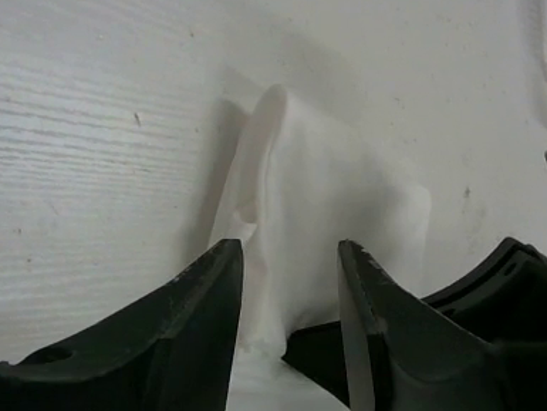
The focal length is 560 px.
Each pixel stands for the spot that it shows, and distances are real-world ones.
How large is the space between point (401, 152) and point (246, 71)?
0.144 metres

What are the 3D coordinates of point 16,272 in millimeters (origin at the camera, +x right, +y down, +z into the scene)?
(-85, 22, 189)

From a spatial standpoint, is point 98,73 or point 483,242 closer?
point 98,73

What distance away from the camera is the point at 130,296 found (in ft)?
0.718

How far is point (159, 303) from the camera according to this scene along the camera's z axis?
10.1cm

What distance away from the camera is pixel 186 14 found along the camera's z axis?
0.247 metres

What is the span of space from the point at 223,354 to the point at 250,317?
0.120 m

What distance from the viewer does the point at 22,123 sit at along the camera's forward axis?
0.634 ft

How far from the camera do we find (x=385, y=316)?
0.091 m

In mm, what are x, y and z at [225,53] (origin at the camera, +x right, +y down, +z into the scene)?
(-23, -72, 262)

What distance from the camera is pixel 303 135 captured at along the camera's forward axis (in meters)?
0.257

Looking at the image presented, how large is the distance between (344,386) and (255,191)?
0.100 m

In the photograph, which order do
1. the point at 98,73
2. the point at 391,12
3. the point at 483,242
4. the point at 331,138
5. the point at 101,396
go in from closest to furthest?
the point at 101,396 < the point at 98,73 < the point at 331,138 < the point at 391,12 < the point at 483,242

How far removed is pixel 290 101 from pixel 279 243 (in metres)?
0.065

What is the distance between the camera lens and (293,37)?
0.299 meters

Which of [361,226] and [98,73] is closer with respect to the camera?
[98,73]

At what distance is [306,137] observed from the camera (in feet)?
0.845

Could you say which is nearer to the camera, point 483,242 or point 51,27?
point 51,27

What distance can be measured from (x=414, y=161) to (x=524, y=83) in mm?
258

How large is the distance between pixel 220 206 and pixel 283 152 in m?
0.037

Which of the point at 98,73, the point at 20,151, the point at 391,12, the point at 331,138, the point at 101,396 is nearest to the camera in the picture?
the point at 101,396

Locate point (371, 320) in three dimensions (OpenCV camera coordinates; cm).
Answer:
(1.6, 1.9, 9.0)

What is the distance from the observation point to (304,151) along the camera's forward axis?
25.9 cm
